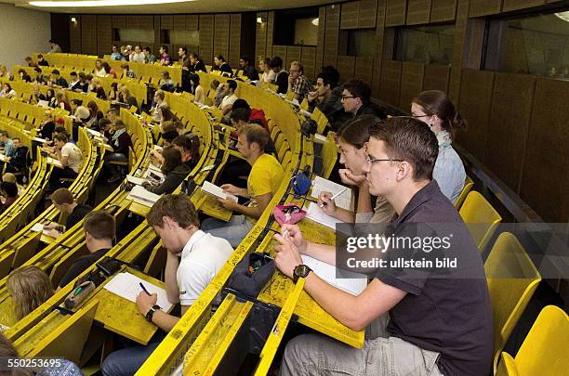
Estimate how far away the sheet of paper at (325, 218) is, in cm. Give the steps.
Edge pixels: (306, 208), (335, 228)
True size ~ 19.1 cm
Size in the image = sqrt((335 - 306)**2 + (228 - 208)**2) = 35 px
Focal length ~ 540 px
Distance from the camera = focal length * true size / size in the image = 540 * 19.1 / 35 = 294.7 cm
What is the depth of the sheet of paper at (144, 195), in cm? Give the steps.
Edge pixels: (131, 189), (156, 202)
True size ~ 21.9 cm
Size in the image = sqrt((156 - 131)**2 + (202 - 189)**2) = 28 px
Distance from the camera = focal length * true size / size in the image = 540 * 21.9 / 28 = 422.4 cm
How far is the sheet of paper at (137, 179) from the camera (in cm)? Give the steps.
Edge pixels: (126, 178), (145, 182)
True size ~ 18.6 cm
Size in the image = sqrt((145 - 126)**2 + (182 - 178)**2) = 19 px
Distance from the camera = focal length * true size / size in the image = 540 * 18.6 / 19 = 528.6 cm
